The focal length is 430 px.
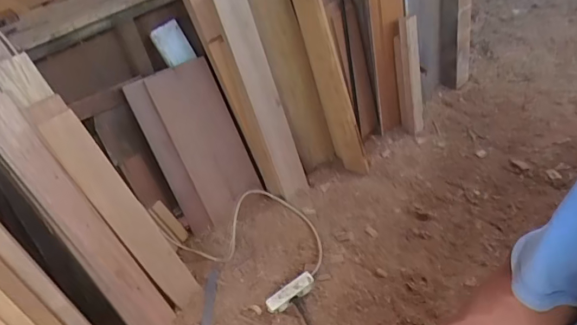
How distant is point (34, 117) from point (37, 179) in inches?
5.86

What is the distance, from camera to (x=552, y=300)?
0.38 meters

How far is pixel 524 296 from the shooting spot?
0.39m

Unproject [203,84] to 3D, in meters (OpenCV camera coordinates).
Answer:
(-0.277, -0.257, 1.409)

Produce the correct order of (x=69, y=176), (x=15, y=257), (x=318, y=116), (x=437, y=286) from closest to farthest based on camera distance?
(x=15, y=257) < (x=69, y=176) < (x=437, y=286) < (x=318, y=116)

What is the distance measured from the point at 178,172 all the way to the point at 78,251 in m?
0.44

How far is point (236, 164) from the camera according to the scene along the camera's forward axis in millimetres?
1571

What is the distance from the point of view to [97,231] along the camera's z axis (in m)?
1.16

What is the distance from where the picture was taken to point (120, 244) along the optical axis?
1.20 m

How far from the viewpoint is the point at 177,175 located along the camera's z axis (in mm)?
1518

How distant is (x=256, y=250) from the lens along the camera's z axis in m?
1.48

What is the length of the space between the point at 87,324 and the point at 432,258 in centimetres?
105.6

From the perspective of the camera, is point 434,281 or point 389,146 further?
point 389,146

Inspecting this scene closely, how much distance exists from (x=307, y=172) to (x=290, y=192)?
0.459 ft

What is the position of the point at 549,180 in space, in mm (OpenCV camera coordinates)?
(1047, 72, 1667)

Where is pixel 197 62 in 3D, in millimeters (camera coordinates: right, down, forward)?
(-291, -323, 1379)

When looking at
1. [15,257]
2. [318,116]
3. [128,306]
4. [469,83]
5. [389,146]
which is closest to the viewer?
[15,257]

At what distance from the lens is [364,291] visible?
1.35 meters

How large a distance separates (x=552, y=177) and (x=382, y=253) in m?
0.82

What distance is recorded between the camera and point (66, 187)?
1094mm

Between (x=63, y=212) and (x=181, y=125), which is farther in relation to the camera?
(x=181, y=125)

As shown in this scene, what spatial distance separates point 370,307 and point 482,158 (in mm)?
815

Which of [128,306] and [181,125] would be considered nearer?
[128,306]
